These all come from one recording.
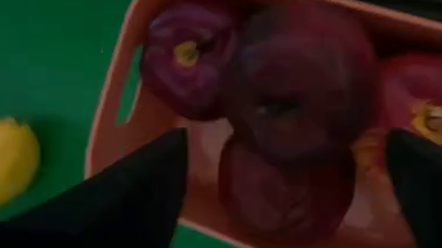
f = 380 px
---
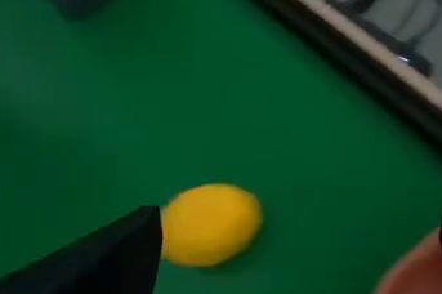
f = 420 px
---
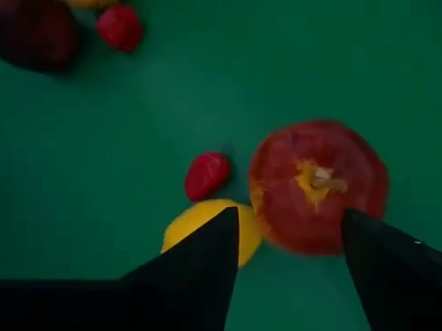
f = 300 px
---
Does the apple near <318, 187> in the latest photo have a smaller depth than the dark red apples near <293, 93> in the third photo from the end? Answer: Yes.
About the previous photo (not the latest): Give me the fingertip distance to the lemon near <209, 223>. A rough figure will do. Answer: 6 inches.
